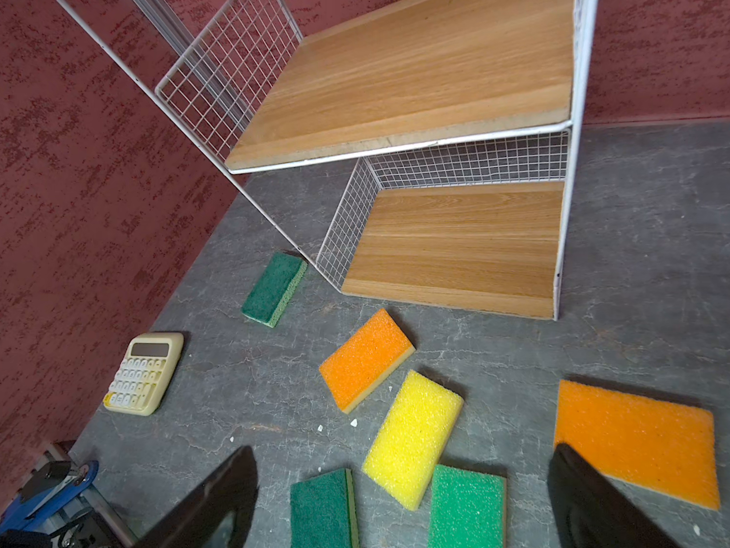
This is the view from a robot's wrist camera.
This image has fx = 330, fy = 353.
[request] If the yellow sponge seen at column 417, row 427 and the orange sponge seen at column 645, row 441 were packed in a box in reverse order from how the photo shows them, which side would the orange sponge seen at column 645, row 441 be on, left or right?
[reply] left
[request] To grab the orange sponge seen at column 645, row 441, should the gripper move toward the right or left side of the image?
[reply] right
